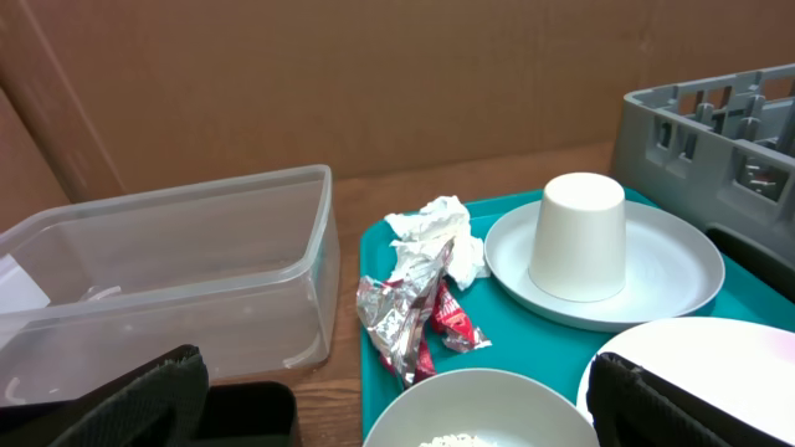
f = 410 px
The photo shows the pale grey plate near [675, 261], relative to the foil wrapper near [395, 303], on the right.
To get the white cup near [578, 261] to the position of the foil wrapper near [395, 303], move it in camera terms 14 centimetres to the left, 3 centimetres down and 1 centimetre back.
